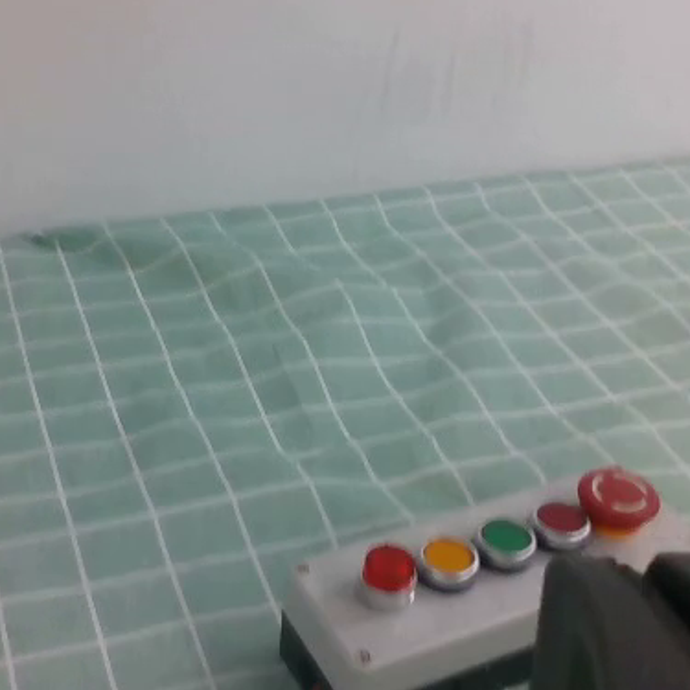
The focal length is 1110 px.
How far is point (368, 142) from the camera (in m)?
0.912
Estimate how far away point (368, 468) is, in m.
0.676
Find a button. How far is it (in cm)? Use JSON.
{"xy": [448, 558], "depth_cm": 52.3}
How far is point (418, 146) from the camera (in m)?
0.927
